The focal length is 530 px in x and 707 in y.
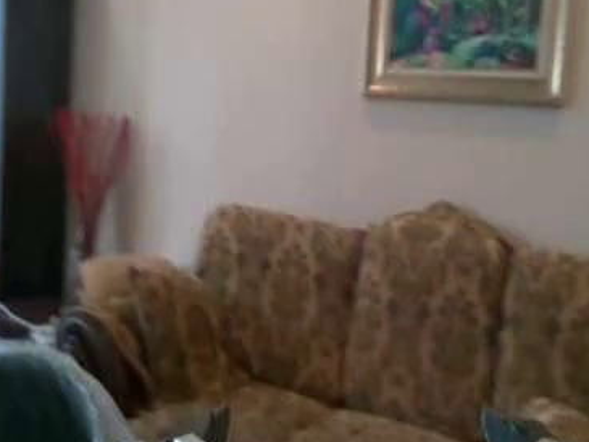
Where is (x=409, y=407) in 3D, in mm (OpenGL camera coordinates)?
(404, -491, -1799)

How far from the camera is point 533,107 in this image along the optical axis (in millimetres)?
2005

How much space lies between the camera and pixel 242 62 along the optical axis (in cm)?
258.7

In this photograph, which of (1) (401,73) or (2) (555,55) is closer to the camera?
(2) (555,55)

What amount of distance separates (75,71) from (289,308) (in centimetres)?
184.8

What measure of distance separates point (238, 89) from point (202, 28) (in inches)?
12.81

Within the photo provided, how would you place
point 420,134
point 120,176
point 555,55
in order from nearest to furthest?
point 555,55, point 420,134, point 120,176

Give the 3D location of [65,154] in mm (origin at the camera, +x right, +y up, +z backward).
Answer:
(-1172, 256, -2761)

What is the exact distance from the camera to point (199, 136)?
8.863ft

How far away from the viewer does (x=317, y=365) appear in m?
1.984

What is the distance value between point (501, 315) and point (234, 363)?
99.8cm

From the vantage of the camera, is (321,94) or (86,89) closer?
(321,94)

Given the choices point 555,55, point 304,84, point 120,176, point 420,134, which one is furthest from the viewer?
point 120,176

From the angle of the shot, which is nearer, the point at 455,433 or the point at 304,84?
the point at 455,433

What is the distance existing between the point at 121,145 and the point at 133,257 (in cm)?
60.5

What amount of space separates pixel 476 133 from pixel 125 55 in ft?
6.241

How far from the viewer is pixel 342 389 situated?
6.357ft

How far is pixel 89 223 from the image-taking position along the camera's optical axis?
9.099 feet

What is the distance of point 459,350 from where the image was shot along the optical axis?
177.8cm

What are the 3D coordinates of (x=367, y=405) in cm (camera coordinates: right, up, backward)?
(26.5, -50.4, -187.1)

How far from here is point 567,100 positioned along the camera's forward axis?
6.396ft

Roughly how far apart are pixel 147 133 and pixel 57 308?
81.2 centimetres

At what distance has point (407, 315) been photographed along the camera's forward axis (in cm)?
187.1
